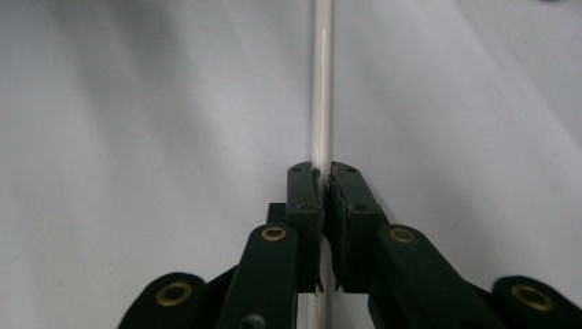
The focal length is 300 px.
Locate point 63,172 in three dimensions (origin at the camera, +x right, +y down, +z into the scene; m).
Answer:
(-0.089, 0.003, 0.117)

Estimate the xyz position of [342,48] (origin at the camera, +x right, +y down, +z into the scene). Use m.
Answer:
(0.022, -0.050, 0.127)

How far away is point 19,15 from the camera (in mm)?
135

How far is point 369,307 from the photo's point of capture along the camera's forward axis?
2.86 inches

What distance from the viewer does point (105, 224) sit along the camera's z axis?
0.111 metres

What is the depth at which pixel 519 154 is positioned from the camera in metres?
0.114

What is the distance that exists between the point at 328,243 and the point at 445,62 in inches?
3.63

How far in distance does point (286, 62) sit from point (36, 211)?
0.375ft

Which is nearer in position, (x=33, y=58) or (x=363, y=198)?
(x=363, y=198)

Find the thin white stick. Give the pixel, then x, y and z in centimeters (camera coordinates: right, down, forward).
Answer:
(320, 88), at (1.2, -3.1, 12.3)

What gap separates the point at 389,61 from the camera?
4.93 inches

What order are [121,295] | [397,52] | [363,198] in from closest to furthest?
[363,198], [121,295], [397,52]

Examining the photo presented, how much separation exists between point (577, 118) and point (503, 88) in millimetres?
29

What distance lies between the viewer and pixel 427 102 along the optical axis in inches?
4.73

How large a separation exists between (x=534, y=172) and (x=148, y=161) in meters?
0.148

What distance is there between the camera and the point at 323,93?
12.2 cm

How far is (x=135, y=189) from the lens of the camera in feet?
0.375

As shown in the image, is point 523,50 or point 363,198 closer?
point 363,198
